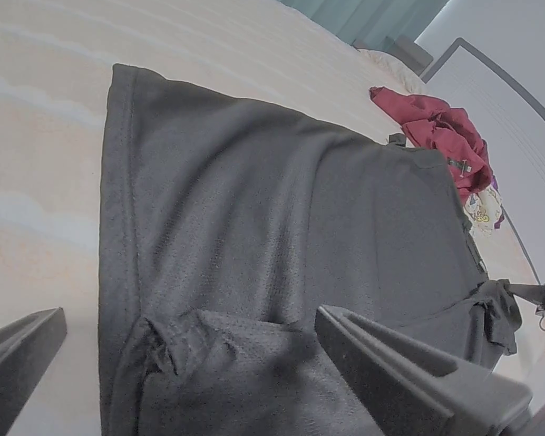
Find the distance between point (x=247, y=182) and the camera. I need it in centimeters. Round it.
Answer: 18 cm
Can you tell how far point (x=290, y=413) is from the camera (centimeters)? Round it.
Answer: 11 cm
Which is at a greater distance from the camera, point (x=240, y=196) or point (x=15, y=277)?
Answer: point (x=240, y=196)
Roughly how far is point (x=289, y=175) from point (x=181, y=262) in the actual scene (centimeters)? Round it.
Answer: 11 cm
What's the distance to point (x=289, y=175) from the camera position (centimeters)? Round it.
Answer: 21 cm
Find which of point (x=37, y=234) and point (x=181, y=262) lies farther from the camera.
Answer: point (x=181, y=262)
How far is point (x=247, y=182) located from point (x=37, y=234) (centimeters)? Round it.
Answer: 13 cm
